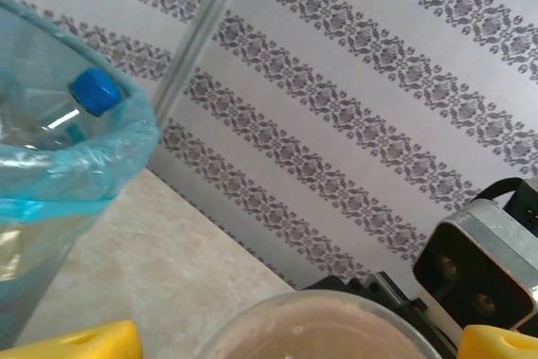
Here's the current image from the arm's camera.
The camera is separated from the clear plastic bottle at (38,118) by twenty-nine centimetres.
